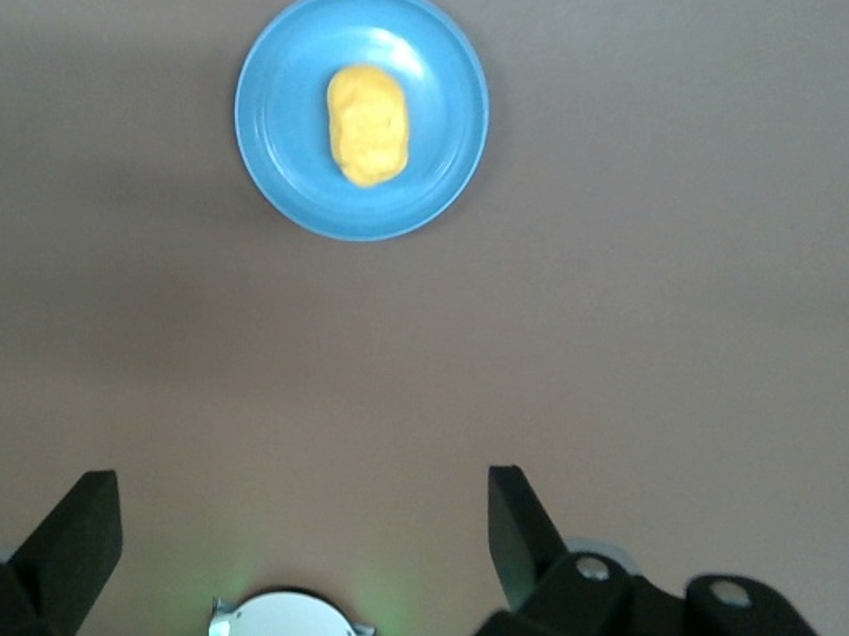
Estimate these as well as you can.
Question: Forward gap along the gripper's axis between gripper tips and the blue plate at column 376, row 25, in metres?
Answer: 0.339 m

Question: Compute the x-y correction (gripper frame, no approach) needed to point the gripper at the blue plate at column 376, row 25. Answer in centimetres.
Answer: 3.7 cm right, 19.4 cm up

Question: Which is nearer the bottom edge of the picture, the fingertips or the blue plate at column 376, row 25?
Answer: the fingertips

